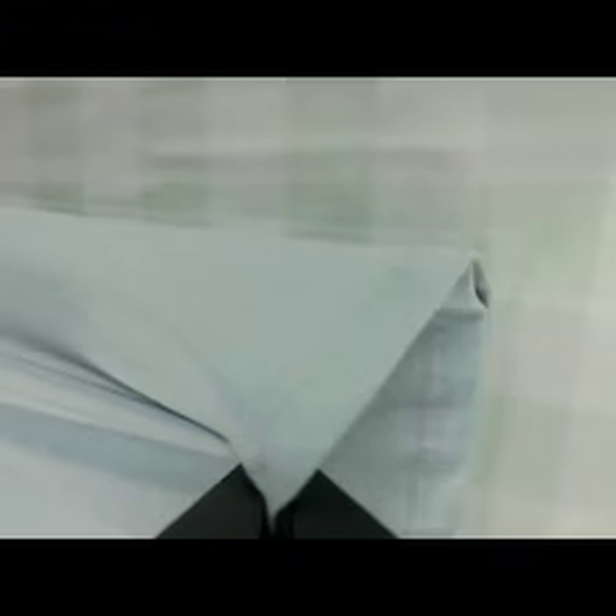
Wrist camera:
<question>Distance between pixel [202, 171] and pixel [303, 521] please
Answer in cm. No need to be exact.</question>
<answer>19 cm.</answer>
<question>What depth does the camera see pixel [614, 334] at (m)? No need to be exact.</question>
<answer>0.21 m.</answer>
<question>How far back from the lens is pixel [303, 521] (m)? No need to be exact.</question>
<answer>0.15 m.</answer>
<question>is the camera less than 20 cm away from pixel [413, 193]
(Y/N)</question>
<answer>N.</answer>
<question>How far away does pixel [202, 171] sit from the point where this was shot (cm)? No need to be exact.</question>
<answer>29 cm.</answer>
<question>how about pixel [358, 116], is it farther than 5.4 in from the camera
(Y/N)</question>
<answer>Y.</answer>
